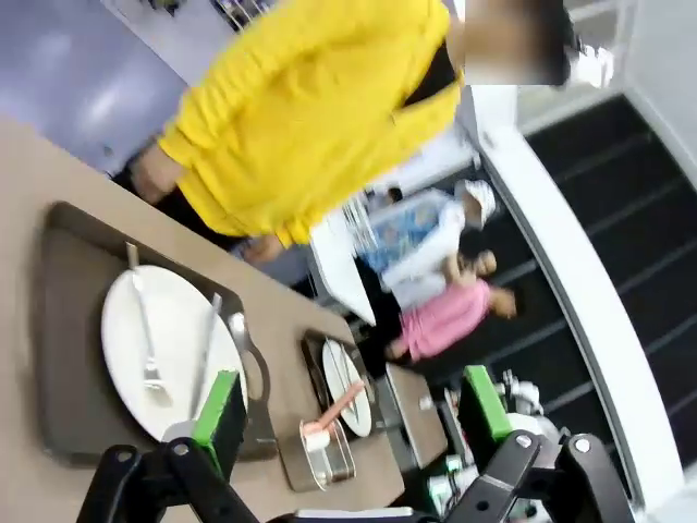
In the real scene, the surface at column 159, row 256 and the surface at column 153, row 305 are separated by 0.07 m, point to point.
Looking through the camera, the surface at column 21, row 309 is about 0.29 m away.
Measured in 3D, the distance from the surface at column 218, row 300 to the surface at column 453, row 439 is 2.96 m.
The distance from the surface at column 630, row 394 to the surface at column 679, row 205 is 1.96 m.
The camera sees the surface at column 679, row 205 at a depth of 2.96 m.
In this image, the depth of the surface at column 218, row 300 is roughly 0.60 m.
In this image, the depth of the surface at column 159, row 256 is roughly 0.50 m.
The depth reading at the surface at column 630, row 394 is 2.82 m.
